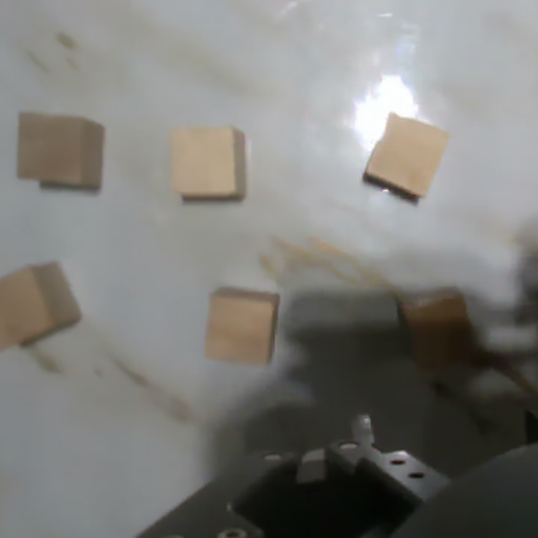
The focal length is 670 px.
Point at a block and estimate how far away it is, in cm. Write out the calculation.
Pixel: (26, 301)
Edges: (12, 272), (41, 336)
Size in pixels = √((41 - 12)² + (336 - 272)²) = 70 px
True size ≈ 3.2 cm
Distance from the camera = focal length × true size / size in pixels = 670 × 3.2 / 70 = 30.6 cm
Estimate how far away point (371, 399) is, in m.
0.343
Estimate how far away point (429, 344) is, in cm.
31.2
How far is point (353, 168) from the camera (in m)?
0.336
